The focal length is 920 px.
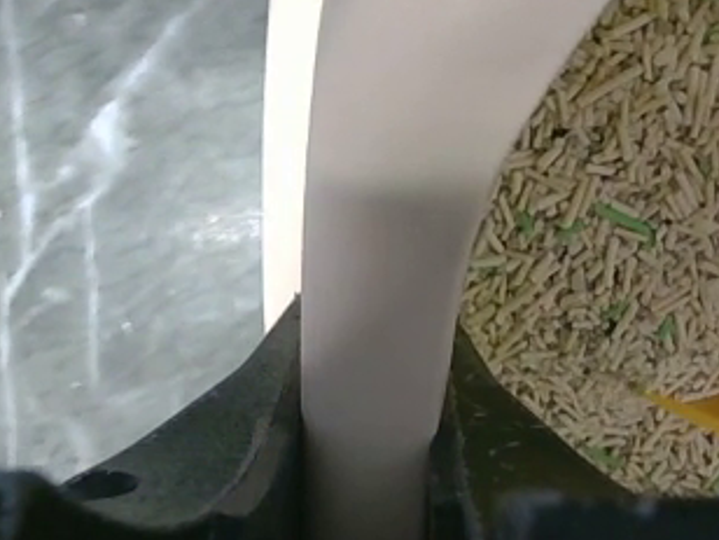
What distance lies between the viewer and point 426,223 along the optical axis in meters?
0.09

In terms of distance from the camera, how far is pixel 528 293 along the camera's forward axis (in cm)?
21.3

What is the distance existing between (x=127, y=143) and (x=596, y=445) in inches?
5.86

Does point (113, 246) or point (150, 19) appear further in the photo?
point (113, 246)

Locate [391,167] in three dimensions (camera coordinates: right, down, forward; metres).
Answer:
(0.003, -0.009, 0.083)

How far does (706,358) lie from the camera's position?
218 millimetres

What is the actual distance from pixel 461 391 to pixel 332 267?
0.02 meters

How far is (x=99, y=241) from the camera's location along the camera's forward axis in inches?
10.67

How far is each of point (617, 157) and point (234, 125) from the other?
0.336ft

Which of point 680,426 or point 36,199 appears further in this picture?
point 36,199

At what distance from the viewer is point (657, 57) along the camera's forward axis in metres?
0.19

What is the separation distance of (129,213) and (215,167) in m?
0.03

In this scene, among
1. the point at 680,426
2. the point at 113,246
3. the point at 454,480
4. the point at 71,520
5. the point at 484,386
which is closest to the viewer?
the point at 71,520

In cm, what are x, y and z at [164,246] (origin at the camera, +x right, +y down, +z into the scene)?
(-5.5, -0.7, 26.6)

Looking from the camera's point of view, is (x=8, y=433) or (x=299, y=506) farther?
(x=8, y=433)

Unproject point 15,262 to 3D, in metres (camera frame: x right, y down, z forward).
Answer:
(-0.102, -0.002, 0.281)

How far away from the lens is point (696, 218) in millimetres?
205

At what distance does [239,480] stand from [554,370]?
0.500ft

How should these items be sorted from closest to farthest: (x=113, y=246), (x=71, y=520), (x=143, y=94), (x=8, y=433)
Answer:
1. (x=71, y=520)
2. (x=143, y=94)
3. (x=113, y=246)
4. (x=8, y=433)

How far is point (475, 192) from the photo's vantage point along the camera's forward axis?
83mm

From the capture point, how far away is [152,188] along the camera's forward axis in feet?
0.85

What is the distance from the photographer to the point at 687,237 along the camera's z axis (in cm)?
20.7

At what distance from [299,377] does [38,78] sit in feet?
0.59
